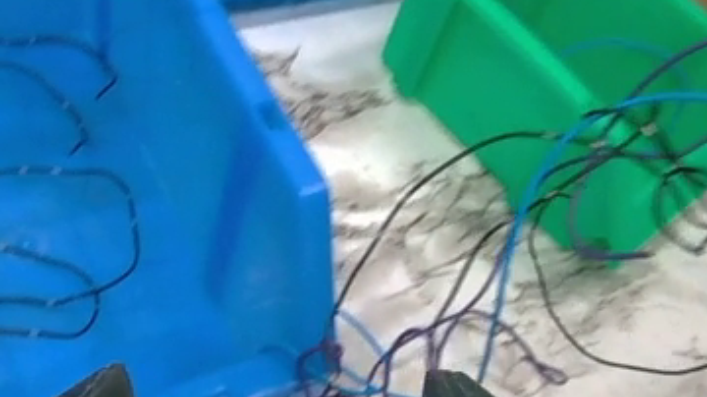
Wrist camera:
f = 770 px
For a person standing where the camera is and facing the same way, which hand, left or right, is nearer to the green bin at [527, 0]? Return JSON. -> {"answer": "right"}
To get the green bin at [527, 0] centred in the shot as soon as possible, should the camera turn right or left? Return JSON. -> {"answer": "right"}
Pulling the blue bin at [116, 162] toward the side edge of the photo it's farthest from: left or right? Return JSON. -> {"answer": "right"}
